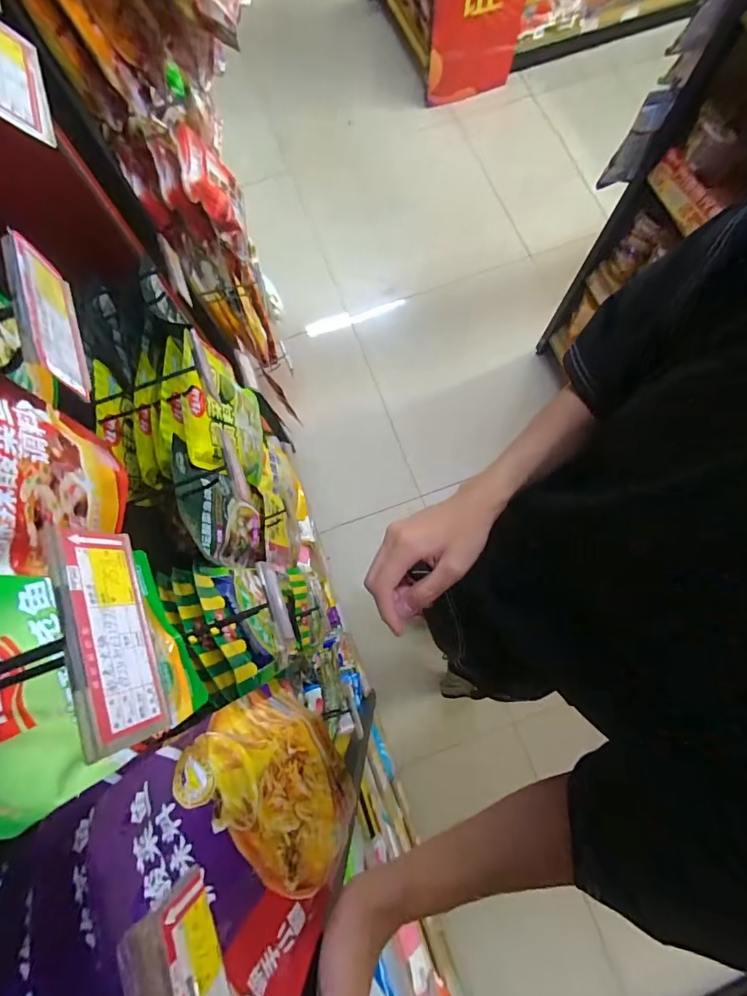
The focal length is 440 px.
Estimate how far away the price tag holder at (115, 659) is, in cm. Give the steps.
Edge pixels: (83, 530), (125, 749)
True span: about 10.5 cm
Apparent span = sqrt((125 - 83)^2 + (749 - 530)^2) = 223 px
Depth = focal length * true span / apparent span = 440 * 10.5 / 223 = 20.7 cm
